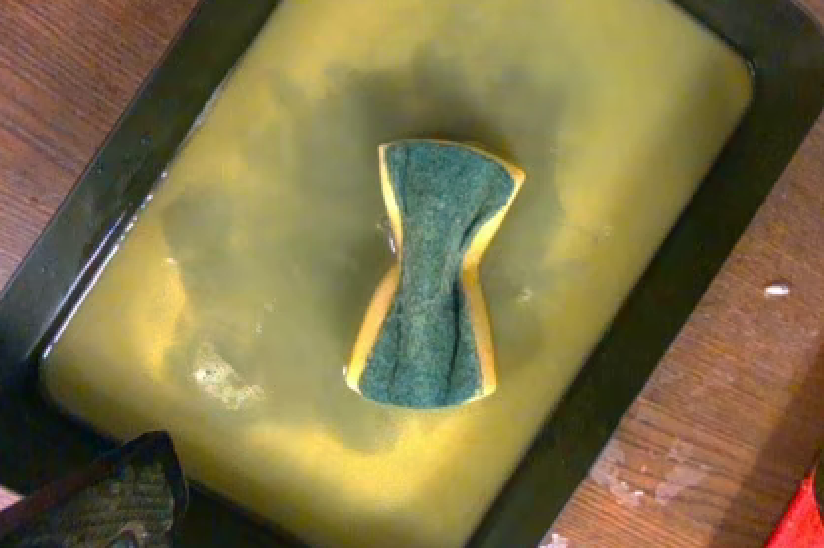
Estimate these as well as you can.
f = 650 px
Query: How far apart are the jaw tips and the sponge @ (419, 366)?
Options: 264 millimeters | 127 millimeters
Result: 127 millimeters
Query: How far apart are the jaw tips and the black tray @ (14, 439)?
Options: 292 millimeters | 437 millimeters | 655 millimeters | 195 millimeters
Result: 195 millimeters
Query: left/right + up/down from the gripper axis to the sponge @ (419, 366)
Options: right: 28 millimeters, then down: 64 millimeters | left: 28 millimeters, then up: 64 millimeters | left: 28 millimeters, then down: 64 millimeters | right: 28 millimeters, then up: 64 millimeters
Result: left: 28 millimeters, then down: 64 millimeters
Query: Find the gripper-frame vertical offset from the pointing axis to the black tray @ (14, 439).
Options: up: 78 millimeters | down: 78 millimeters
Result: down: 78 millimeters
